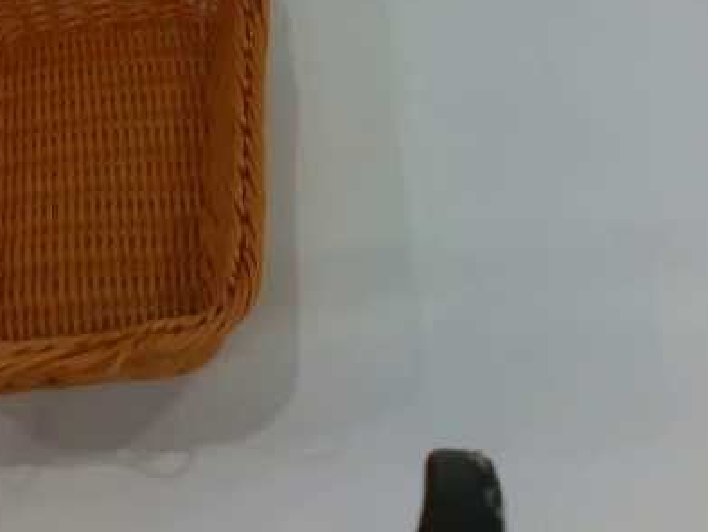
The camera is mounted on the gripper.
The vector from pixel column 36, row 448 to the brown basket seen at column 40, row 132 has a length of 7.5 inches.
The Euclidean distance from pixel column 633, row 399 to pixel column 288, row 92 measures 10.1 inches.
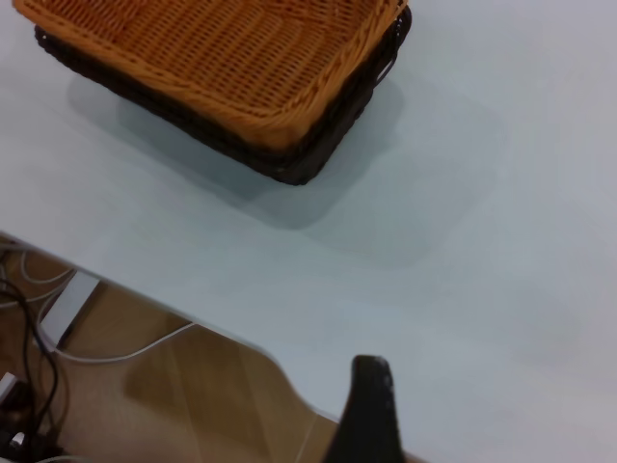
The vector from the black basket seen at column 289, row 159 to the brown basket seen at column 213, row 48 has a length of 6.7 inches.
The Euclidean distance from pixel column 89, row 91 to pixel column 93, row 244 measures 7.3 inches.
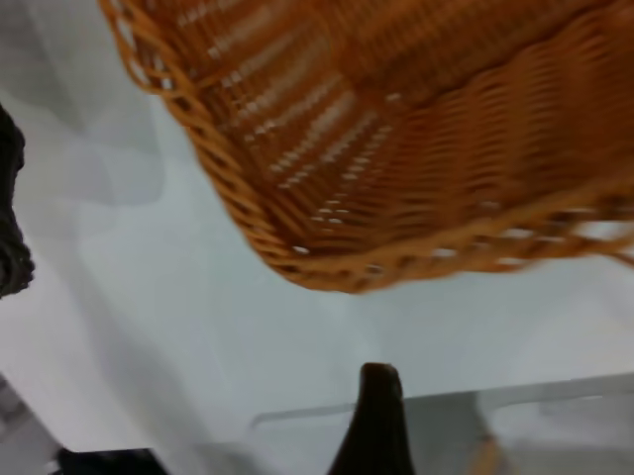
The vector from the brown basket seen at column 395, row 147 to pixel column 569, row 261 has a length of 3.7 inches.
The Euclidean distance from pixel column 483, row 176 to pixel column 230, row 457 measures 16.5 inches.
